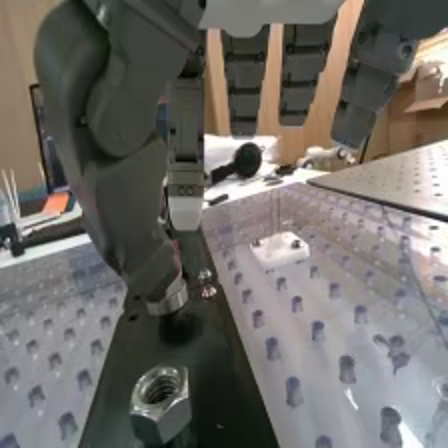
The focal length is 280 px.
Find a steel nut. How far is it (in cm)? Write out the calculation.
Location: (161, 409)
Endpoints: (131, 406), (189, 406)
Size in the image = 189 − 131 = 58 px
True size ≈ 1.8 cm
Distance = focal length × true size / size in the image = 280 × 1.8 / 58 = 8.7 cm
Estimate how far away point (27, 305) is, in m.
0.25
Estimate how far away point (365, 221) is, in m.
0.24
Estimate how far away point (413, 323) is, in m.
0.13
